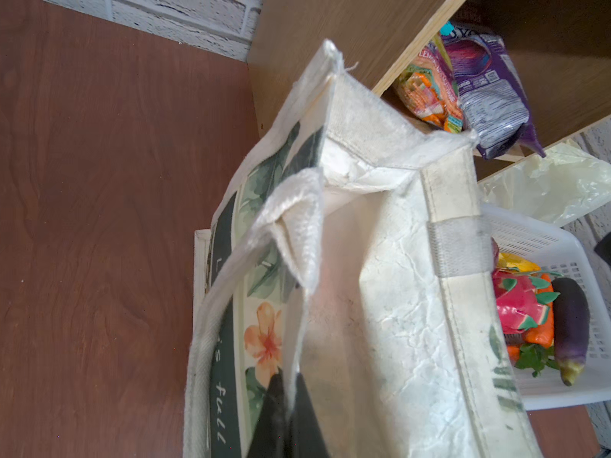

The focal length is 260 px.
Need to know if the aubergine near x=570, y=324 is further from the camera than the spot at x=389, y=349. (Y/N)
Y
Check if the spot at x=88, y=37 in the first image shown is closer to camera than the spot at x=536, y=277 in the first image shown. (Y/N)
Y
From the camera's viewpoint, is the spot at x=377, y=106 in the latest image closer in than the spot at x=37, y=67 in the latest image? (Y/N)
Y
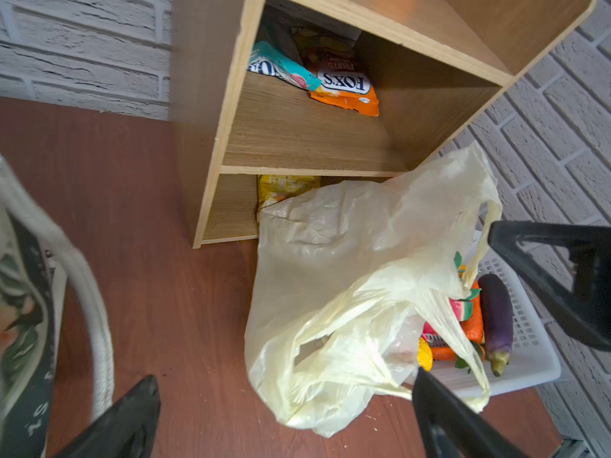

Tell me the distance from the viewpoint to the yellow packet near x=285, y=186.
48.1 cm
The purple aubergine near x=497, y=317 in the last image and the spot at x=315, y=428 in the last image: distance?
41.2 cm
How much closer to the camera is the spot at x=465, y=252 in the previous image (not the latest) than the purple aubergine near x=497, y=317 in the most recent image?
31.0 cm
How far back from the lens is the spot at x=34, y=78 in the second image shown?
37.1 cm
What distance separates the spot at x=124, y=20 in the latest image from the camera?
35.9 cm
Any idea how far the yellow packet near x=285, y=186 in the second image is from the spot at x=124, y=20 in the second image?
32.3 cm
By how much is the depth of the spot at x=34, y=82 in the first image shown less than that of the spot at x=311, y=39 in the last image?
15.5 cm
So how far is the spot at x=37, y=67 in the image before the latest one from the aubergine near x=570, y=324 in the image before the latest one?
85.0 cm
